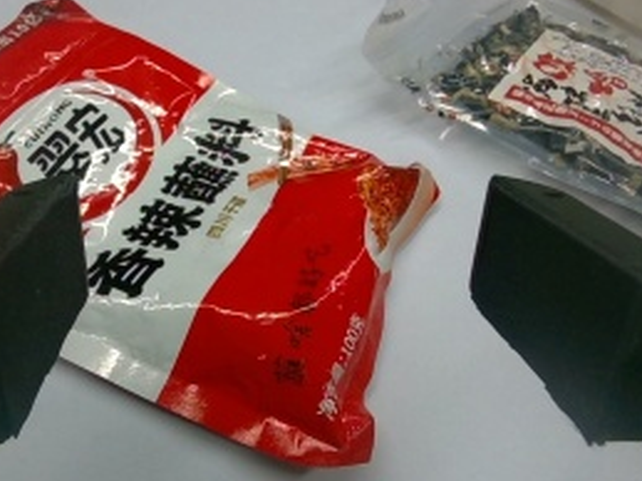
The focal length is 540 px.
Input: Point (353, 100): how much farther than point (75, 249)?
Output: That's about 196 millimeters.
Input: Depth check: is point (459, 281) in front of point (464, 472) from the camera's point of view? (Y/N)
Output: N.
Input: Judging by depth only, is point (444, 350) nearer to the viewer than point (234, 63)? (Y/N)
Output: Y.
